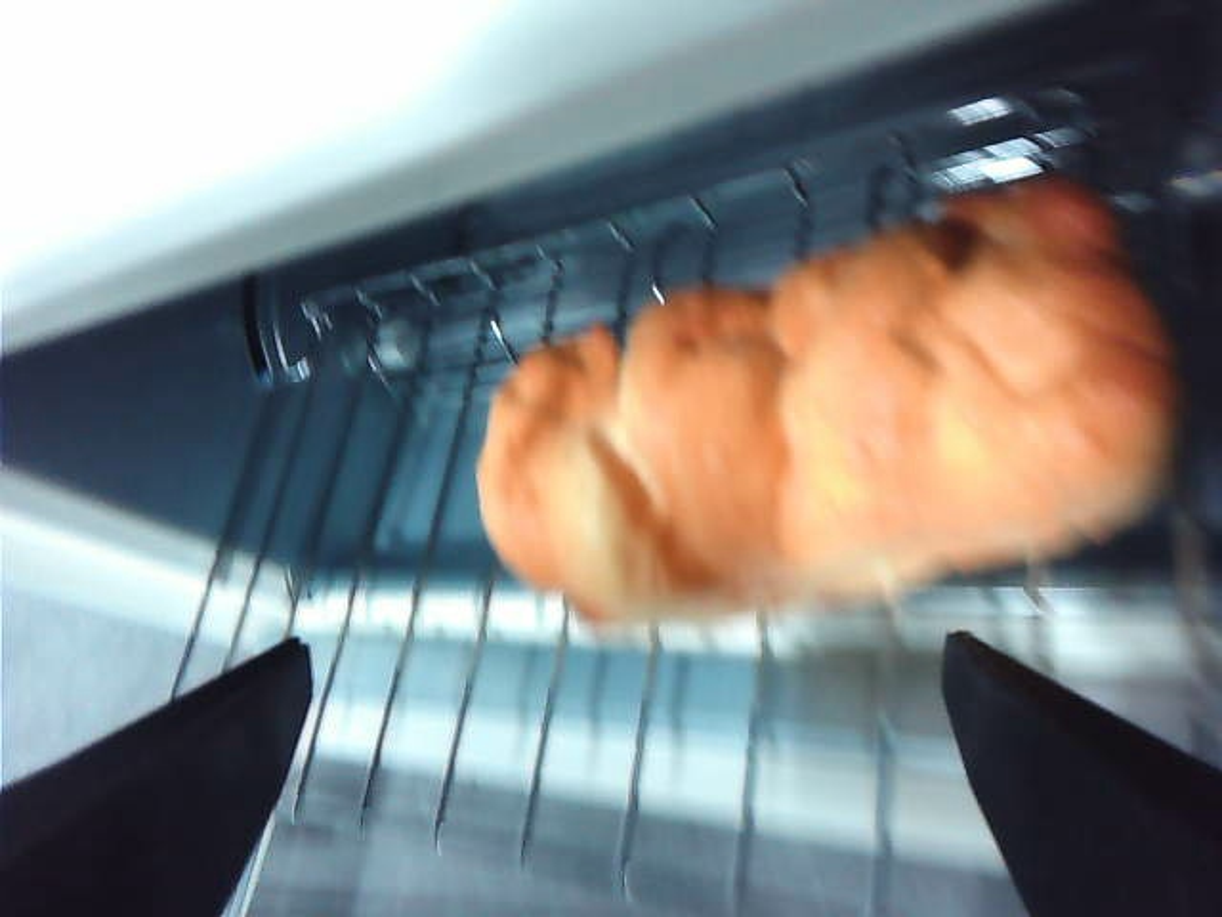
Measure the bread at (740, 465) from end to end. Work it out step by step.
Physical span ≈ 10.0 cm
Opposite edges: (497, 548), (1157, 325)
Span in the image = √((1157 − 497)² + (548 − 325)²) = 697 px
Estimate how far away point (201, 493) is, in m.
0.263
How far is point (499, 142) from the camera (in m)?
0.090
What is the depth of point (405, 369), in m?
0.318
